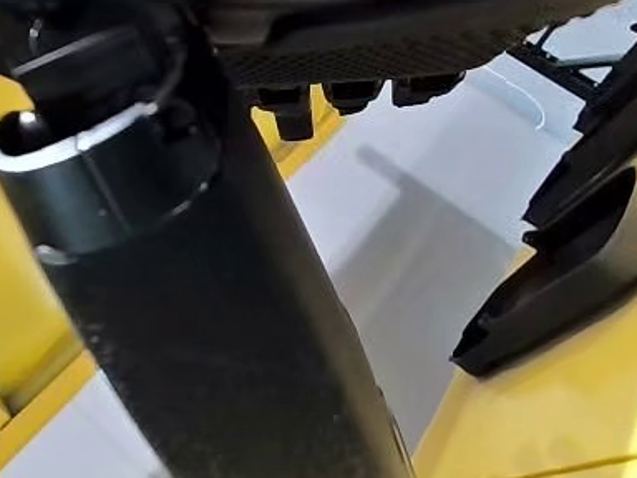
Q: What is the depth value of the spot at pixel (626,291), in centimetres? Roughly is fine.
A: About 40 centimetres
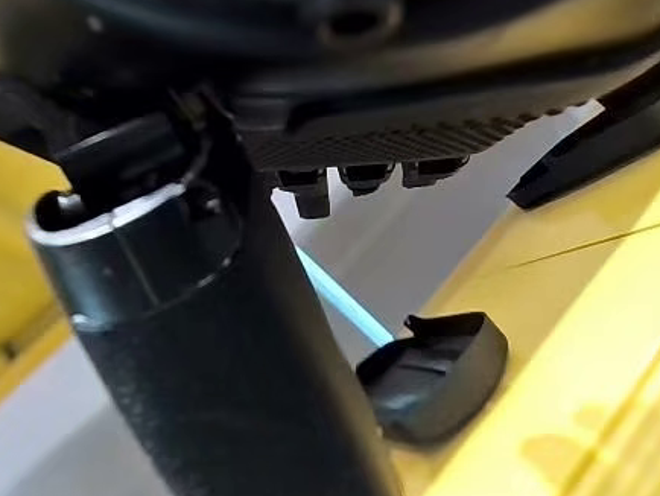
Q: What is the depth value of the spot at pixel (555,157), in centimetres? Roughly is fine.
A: About 60 centimetres
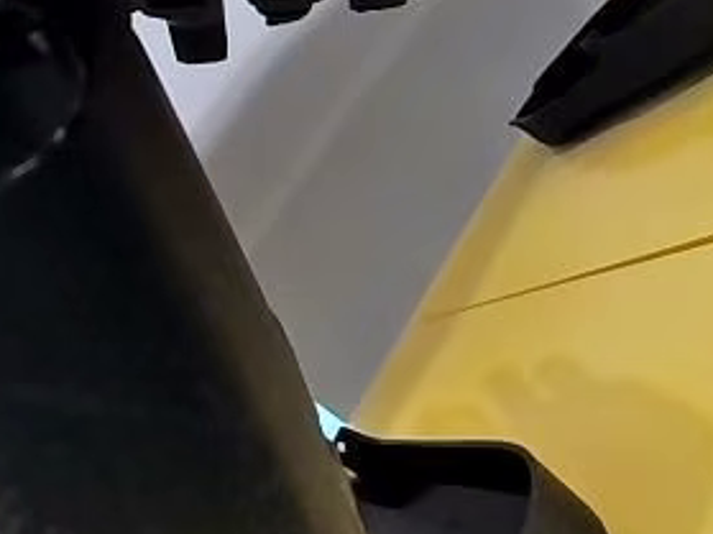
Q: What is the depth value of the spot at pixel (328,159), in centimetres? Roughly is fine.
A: About 85 centimetres
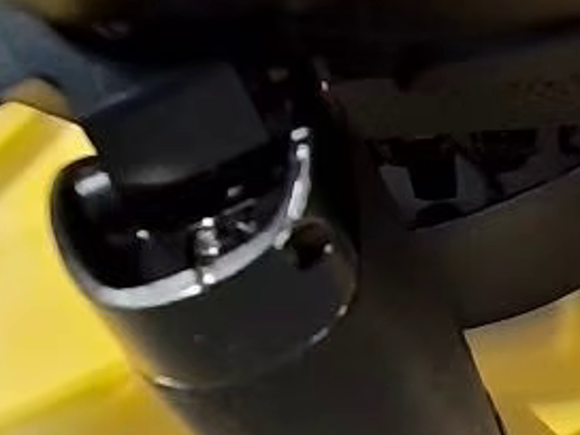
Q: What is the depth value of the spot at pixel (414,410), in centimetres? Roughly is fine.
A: About 6 centimetres
